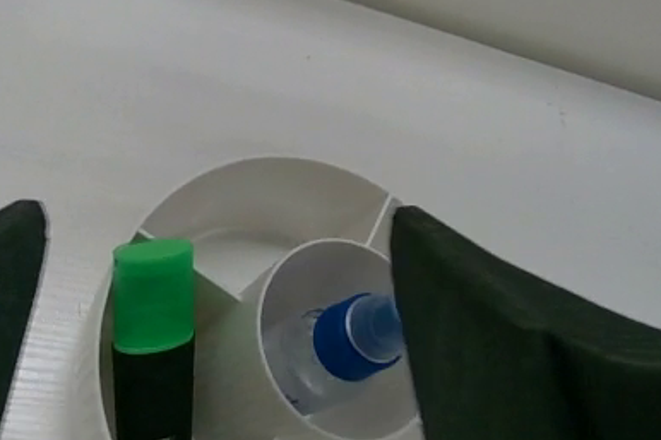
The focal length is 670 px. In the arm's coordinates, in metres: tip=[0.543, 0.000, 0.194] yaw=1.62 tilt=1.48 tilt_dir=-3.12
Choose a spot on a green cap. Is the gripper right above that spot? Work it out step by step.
Green cap: pixel (154, 276)
Going straight down, the gripper lands at: (135, 325)
Gap right in the image: about 0.004 m
Gap up in the image: about 0.014 m
Image right, in the arm's axes = (cos(yaw), sin(yaw)) = (cos(1.62), sin(1.62)) = (-0.049, 0.999)
Image up, in the arm's axes = (-sin(yaw), cos(yaw)) = (-0.999, -0.049)
Move = gap right * image right + gap up * image up = 0.004 * (-0.049, 0.999) + 0.014 * (-0.999, -0.049) = (-0.014, 0.003) m
Goal = tip + move = (0.543, 0.000) + (-0.014, 0.003) = (0.529, 0.003) m
Distance to move = sqrt((-0.014)^2 + 0.003^2) = 0.014 m
Lined up (within 0.02 m)? 0.014 < 0.02, so yes
